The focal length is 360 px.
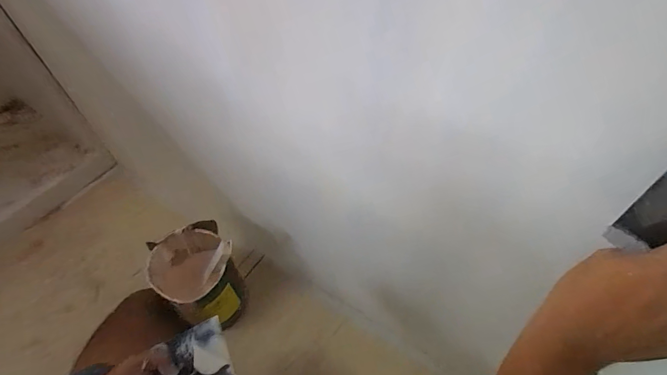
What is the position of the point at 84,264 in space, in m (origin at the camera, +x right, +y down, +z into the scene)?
(-0.708, 0.219, 1.012)

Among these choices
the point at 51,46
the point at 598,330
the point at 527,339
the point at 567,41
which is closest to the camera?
the point at 598,330

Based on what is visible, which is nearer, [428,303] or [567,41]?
[567,41]

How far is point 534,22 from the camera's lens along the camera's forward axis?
0.459 m

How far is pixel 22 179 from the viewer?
1164 millimetres

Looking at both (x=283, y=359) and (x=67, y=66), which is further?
(x=67, y=66)

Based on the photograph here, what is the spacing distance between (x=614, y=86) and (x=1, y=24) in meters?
1.303

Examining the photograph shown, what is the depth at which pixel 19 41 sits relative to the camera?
3.065 ft

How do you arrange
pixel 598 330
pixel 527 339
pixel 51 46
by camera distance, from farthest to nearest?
1. pixel 51 46
2. pixel 527 339
3. pixel 598 330

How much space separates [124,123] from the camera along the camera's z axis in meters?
1.141

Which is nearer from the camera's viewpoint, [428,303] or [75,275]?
[428,303]

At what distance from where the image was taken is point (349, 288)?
0.926 metres

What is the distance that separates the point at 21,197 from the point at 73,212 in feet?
0.601

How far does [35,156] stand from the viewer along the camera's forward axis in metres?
1.179

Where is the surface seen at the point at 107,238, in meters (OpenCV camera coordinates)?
(-0.684, 0.154, 1.077)

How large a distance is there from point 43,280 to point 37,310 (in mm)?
95

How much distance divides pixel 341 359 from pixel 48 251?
2.926 feet

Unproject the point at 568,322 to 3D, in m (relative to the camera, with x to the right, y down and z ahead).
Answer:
(0.183, 0.105, 0.277)

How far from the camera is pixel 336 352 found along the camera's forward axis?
86.6cm

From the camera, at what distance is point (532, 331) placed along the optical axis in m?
0.294

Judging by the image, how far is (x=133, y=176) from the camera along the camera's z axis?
1.248 m

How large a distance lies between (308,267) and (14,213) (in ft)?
3.126

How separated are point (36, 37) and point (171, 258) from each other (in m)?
0.677
